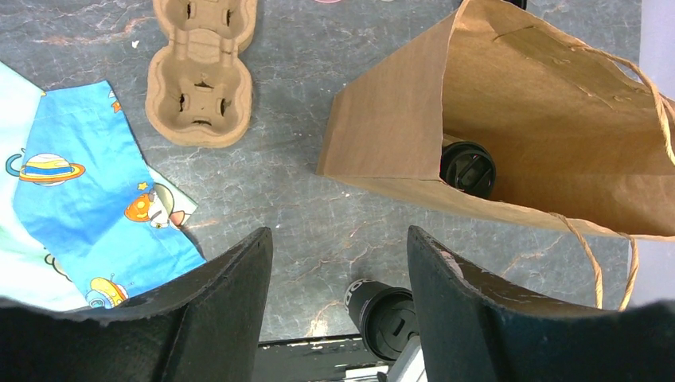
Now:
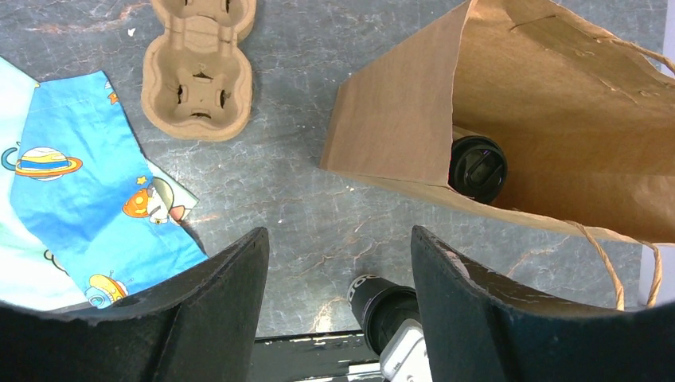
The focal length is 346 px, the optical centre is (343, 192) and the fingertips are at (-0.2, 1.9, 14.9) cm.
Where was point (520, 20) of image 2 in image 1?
[502, 30]
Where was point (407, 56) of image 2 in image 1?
[399, 65]
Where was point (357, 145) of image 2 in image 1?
[352, 149]
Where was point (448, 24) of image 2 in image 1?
[437, 34]
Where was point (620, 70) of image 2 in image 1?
[594, 76]
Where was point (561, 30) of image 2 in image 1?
[539, 40]
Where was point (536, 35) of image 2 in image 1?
[517, 44]
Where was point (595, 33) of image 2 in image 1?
[569, 42]
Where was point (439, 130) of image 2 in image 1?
[431, 131]
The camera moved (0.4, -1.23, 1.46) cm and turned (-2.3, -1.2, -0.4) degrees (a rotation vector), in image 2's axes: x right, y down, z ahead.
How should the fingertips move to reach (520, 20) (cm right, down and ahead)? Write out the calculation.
Match in image 1: (502, 30)
Lens distortion: small
With the camera's turn undone = (502, 30) rotated by (2.3, 1.2, 0.4) degrees = (515, 12)
Parallax in y = 12 - 20 = -8 px, too small to triangulate
Estimated depth ~ 23.3 cm
Right of the camera ~ 12.2 cm
Down from the camera ~ -11.7 cm
Offset = (right, down, depth) - fingertips = (12.2, -11.7, 23.3) - (-0.2, 1.9, 14.9) = (12.4, -13.6, 8.4) cm
Between the fingers? no
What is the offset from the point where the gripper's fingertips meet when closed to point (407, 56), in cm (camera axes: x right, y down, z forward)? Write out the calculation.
Match in image 1: (399, 65)
Lens distortion: small
With the camera's turn undone = (399, 65) rotated by (2.3, 1.2, 0.4) degrees = (408, 49)
Parallax in y = 49 - 56 = -7 px, too small to triangulate
Estimated depth ~ 28.1 cm
Right of the camera = (x - centre x) * depth / focal length = (407 - 343) * 28.1 / 346 = 5.2 cm
Down from the camera = (y - centre y) * depth / focal length = (56 - 192) * 28.1 / 346 = -11.0 cm
Offset = (right, down, depth) - fingertips = (5.2, -11.0, 28.1) - (-0.2, 1.9, 14.9) = (5.4, -12.9, 13.2) cm
Between the fingers? no
